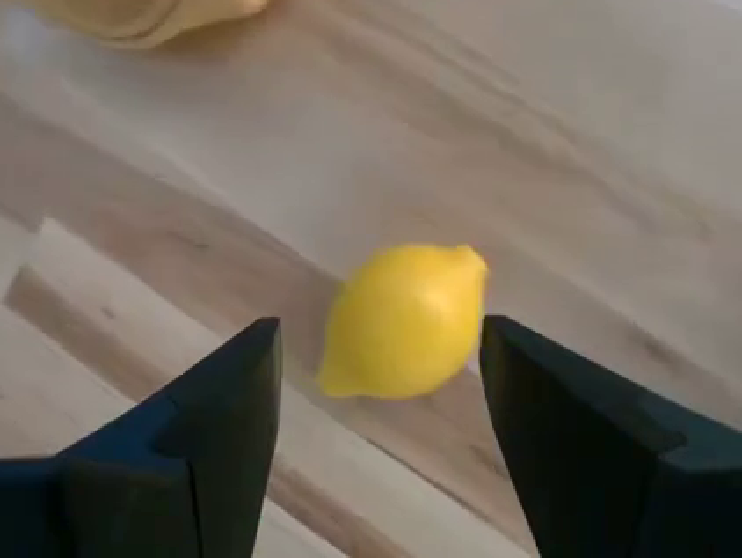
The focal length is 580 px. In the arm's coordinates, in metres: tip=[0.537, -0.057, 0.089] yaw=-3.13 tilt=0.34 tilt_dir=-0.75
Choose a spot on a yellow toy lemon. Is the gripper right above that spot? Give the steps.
Yellow toy lemon: at (407, 310)
Where the gripper would land: (422, 289)
Error right in the picture ≈ -0.004 m
Error up in the picture ≈ -0.006 m
Picture right, in the arm's axes = (cos(yaw), sin(yaw)) = (cos(-3.13), sin(-3.13)) = (-1.000, -0.012)
Picture up, in the arm's axes = (-sin(yaw), cos(yaw)) = (0.012, -1.000)
Move = error right × picture right + error up × picture up = -0.004 × (-1.000, -0.012) + (-0.006) × (0.012, -1.000) = (0.004, 0.006) m
New position = tip + move = (0.537, -0.057) + (0.004, 0.006) = (0.541, -0.051) m
Length of the move = √(0.004² + 0.006²) = 0.007 m
Lined up (within 0.02 m)? 0.007 < 0.02, so yes
